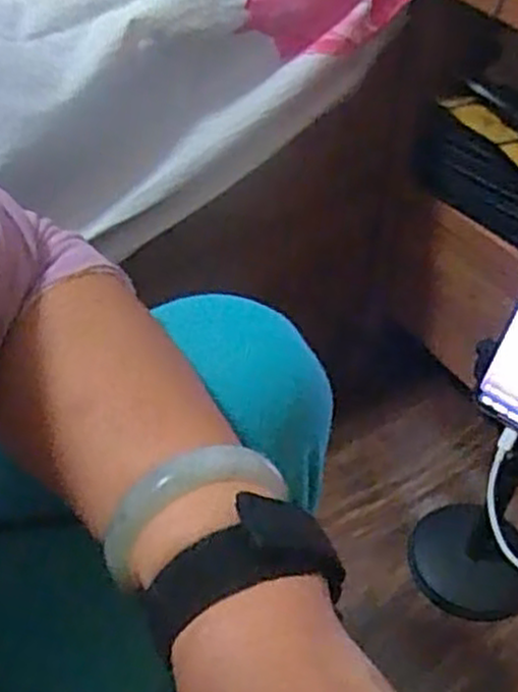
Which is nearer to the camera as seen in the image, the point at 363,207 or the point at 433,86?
the point at 433,86

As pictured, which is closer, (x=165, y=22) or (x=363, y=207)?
(x=165, y=22)

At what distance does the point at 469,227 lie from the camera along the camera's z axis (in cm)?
73.6

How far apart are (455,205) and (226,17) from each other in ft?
0.931

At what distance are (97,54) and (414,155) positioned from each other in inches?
12.30

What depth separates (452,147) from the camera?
69.2 centimetres

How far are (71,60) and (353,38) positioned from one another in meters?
0.216

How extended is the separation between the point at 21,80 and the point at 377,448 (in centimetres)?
52.3

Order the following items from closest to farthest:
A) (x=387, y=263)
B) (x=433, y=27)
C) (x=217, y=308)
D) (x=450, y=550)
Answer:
(x=217, y=308)
(x=433, y=27)
(x=450, y=550)
(x=387, y=263)

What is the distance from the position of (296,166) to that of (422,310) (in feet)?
0.684

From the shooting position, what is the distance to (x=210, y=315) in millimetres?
407

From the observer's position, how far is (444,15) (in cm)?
63.2

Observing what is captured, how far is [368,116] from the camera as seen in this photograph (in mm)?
703

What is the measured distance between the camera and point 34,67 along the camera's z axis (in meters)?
0.537

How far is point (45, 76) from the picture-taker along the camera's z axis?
0.538m

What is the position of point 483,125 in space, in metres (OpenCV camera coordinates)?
(0.194, -0.190, 0.693)

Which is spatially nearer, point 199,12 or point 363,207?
point 199,12

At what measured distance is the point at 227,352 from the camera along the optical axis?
1.314 feet

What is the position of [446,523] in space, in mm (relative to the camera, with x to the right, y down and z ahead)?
(182, 173, 772)

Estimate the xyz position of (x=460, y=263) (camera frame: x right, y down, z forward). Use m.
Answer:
(0.196, -0.080, 0.778)

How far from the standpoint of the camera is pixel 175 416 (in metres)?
0.295

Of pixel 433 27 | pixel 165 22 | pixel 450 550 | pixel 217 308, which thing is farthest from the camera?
pixel 450 550

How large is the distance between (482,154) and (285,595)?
1.726 ft
